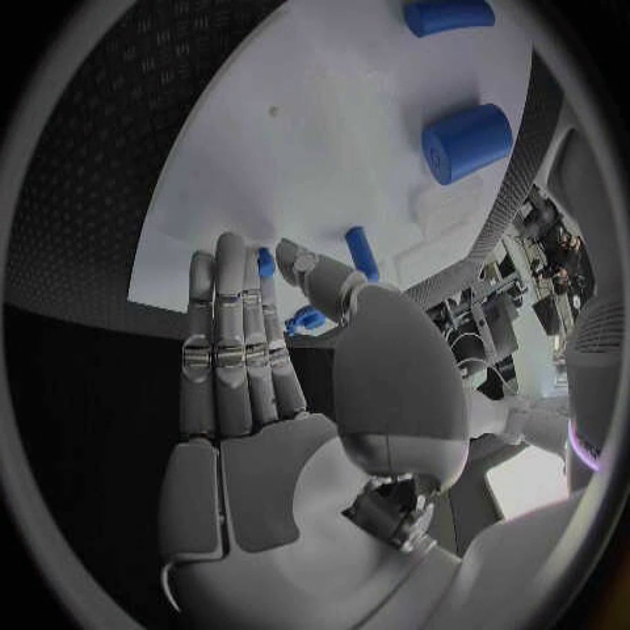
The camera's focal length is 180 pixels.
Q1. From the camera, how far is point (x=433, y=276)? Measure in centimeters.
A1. That's 33.2 cm.

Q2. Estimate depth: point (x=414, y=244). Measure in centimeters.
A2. Around 19.7 cm.

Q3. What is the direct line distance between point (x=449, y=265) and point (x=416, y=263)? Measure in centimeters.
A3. I'd say 14.9 cm.

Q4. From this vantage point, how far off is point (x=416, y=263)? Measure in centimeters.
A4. The depth is 23.2 cm.

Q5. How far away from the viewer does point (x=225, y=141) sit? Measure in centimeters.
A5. Point (x=225, y=141) sits about 6.6 cm away.

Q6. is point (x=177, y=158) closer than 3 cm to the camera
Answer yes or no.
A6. No

